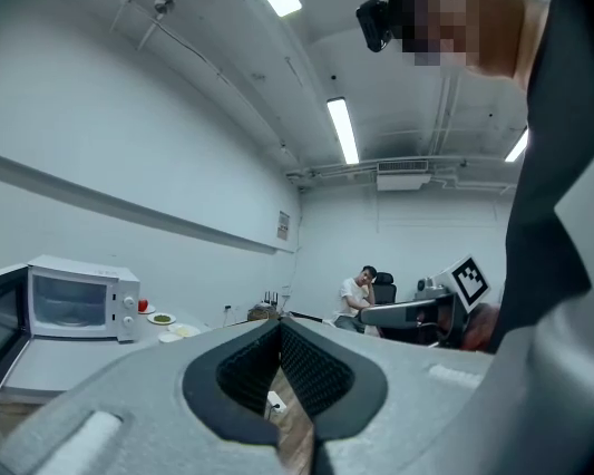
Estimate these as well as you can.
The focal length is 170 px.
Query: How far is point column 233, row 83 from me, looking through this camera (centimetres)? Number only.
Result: 143.1
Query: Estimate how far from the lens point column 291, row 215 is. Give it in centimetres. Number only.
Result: 365.1
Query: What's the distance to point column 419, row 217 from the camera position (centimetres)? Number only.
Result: 296.9
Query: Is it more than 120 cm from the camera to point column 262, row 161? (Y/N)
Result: Y
